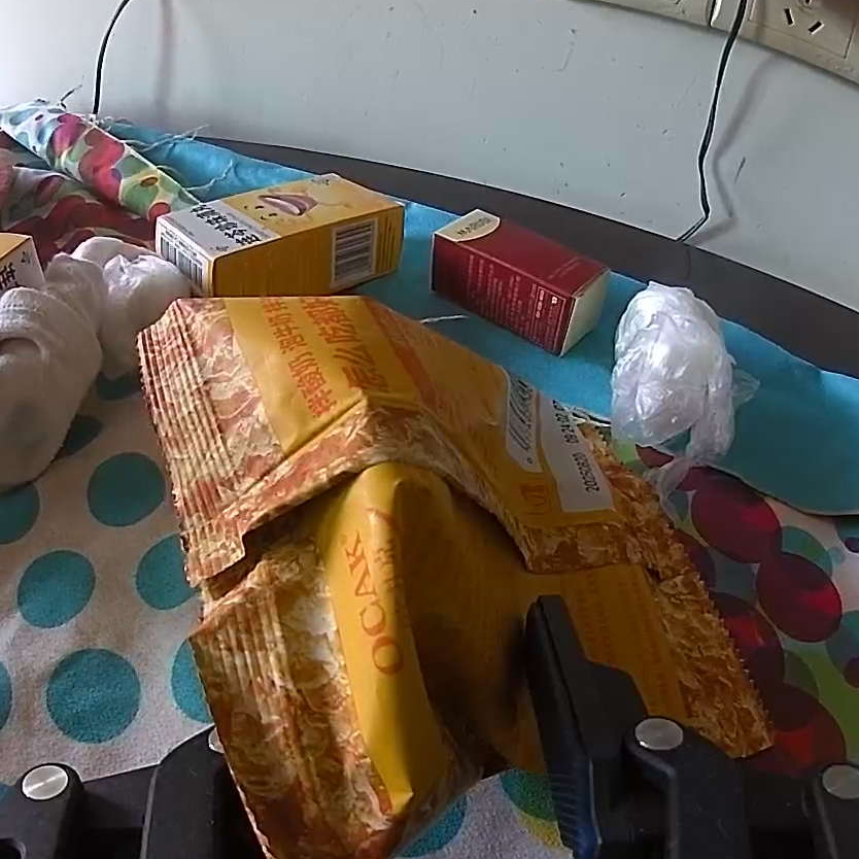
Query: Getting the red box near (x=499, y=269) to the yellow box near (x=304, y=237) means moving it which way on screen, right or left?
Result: Left.
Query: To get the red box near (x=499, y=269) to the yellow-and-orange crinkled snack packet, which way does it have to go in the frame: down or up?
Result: Down.
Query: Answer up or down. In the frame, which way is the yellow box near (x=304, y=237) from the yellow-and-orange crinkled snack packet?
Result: Up.
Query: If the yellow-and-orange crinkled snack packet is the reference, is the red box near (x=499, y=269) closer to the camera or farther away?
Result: Farther.
